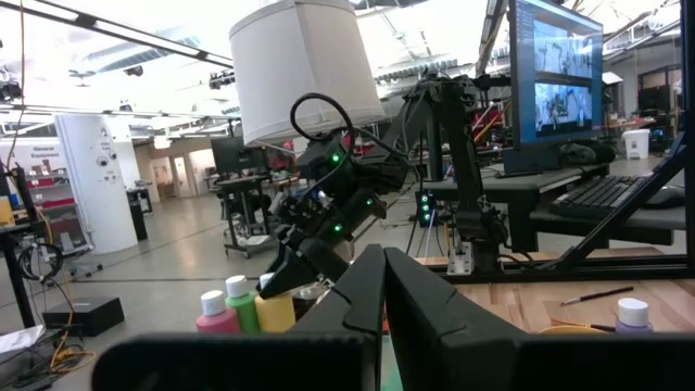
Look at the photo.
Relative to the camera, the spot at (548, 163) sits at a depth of 0.9 meters.
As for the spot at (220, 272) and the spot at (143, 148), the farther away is the spot at (143, 148).
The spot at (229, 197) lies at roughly 3.6 meters from the camera.
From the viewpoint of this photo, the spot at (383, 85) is 4.6 meters away.
